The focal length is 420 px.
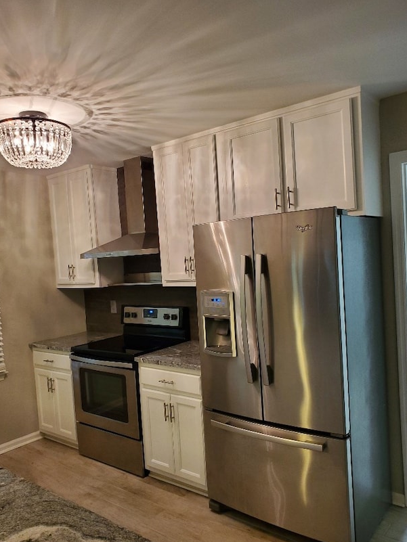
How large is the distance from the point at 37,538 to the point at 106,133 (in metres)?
2.35

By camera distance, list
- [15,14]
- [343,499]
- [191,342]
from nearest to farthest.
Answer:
[15,14] < [343,499] < [191,342]

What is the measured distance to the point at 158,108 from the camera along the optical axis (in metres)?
2.39

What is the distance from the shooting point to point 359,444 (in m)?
2.17

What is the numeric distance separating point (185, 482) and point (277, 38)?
2687mm

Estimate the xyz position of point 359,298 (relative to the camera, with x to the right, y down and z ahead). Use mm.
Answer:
(830, 148, 2230)

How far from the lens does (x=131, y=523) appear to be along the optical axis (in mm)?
2549

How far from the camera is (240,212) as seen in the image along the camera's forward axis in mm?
2728

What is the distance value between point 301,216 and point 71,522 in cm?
161

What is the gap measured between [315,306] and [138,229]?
6.15ft

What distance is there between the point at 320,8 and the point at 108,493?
304 centimetres

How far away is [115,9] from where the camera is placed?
1434 millimetres

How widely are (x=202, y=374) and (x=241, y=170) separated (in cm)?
131

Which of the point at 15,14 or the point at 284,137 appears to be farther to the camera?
the point at 284,137

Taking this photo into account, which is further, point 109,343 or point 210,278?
point 109,343

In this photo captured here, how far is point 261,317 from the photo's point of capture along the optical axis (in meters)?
2.24

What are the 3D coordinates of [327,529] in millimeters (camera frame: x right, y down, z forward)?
(629, 1314, 2118)

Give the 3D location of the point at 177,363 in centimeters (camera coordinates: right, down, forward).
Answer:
(-17, 61, 280)

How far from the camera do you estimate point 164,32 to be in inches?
62.6

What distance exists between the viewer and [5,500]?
1202 mm

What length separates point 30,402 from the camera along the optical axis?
12.7 ft

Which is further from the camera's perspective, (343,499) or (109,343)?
(109,343)

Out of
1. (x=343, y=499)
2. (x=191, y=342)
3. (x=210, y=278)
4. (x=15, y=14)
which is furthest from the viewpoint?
(x=191, y=342)
